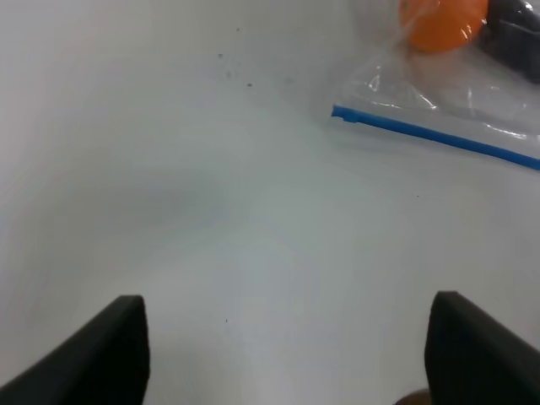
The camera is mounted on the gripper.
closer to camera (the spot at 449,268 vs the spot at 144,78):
The spot at 449,268
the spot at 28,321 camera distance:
13.6 in
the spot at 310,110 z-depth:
18.6 in
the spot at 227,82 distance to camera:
19.2 in
